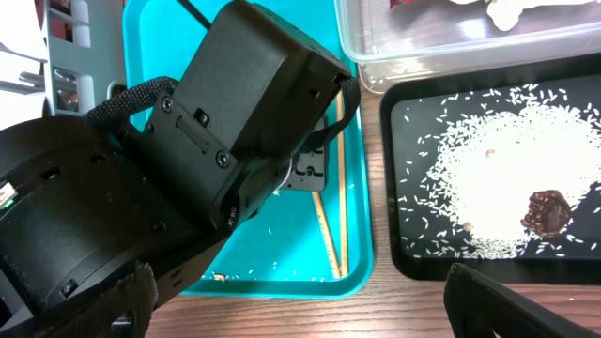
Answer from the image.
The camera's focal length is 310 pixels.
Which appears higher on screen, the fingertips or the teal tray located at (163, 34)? the teal tray located at (163, 34)
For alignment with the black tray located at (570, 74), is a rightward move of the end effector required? yes
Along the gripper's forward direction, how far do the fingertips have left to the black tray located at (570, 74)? 21 cm
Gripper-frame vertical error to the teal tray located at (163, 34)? up 7 cm
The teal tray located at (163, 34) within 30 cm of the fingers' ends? no
